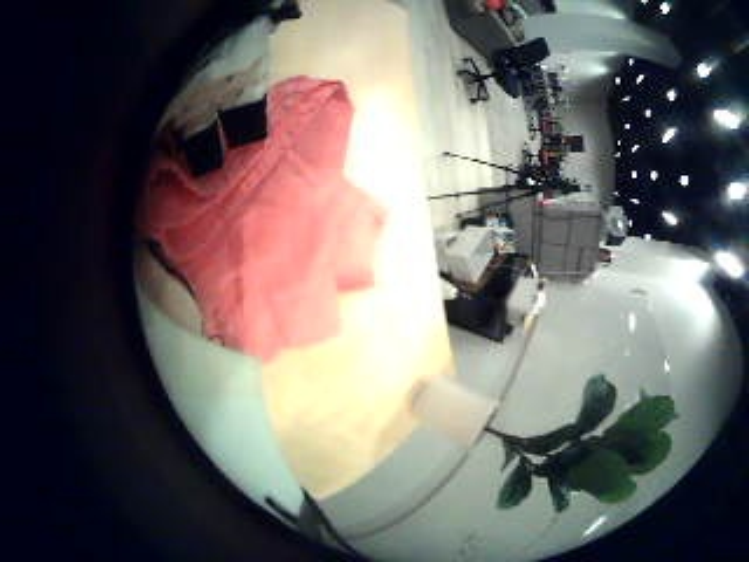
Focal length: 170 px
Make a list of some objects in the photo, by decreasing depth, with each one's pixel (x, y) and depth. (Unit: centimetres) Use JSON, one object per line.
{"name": "white box", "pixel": [471, 251], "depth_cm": 128.4}
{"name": "white box", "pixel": [520, 300], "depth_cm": 111.4}

